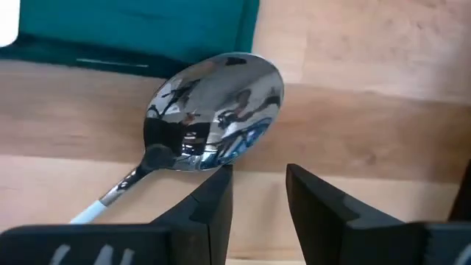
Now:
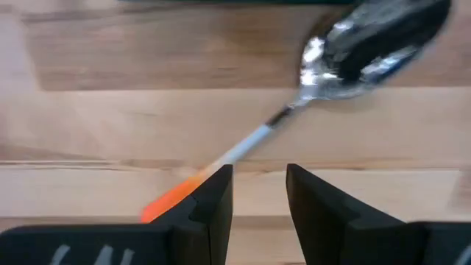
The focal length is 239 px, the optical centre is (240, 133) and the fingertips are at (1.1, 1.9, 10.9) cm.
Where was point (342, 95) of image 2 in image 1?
[191, 167]
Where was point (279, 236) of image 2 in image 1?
out of view
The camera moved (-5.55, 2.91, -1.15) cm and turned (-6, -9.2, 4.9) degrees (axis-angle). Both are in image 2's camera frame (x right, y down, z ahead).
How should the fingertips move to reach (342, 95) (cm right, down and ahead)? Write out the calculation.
In image 1: (191, 167)
Lens distortion: small
Corrected for the turn = (191, 167) rotated by (6, 9.2, -4.9) degrees = (232, 144)
Parallax in x = 232 − 342 = -110 px
Pixels from centre = 232 − 240 = -8 px
Depth = (focal length × move right − pixels from centre × move ahead) / parallax = (239 × (-5.55) − (-8) × (-1.15)) / (-110) = (-1326.45 − 9.2) / (-110) = -1335.65 / (-110) = 12.1 cm
Right of the camera = (x − centre x) × depth / focal length = (342 − 240) × 12.1 / 239 = 5.2 cm
Down from the camera = (y − centre y) × depth / focal length = (95 − 133) × 12.1 / 239 = -1.9 cm
From the fingertips = (right, down, depth) − fingertips = (5.2, -1.9, 12.1) − (1.1, 1.9, 10.9) = (4.1, -3.8, 1.2) cm
Would closing now pinch that exact spot? no
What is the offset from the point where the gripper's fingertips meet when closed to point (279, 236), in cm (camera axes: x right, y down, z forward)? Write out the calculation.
In image 1: out of view, so can't triangulate
Depth by eye ≈ 16.9 cm
Right of the camera = (x − centre x) × depth / focal length = (279 − 240) × 16.9 / 239 = 2.8 cm
Down from the camera = (y − centre y) × depth / focal length = (236 − 133) × 16.9 / 239 = 7.3 cm
From the fingertips = (right, down, depth) − fingertips = (2.8, 7.3, 16.9) − (1.1, 1.9, 10.9) = (1.7, 5.4, 6.0) cm
Would closing now pinch that exact spot? no
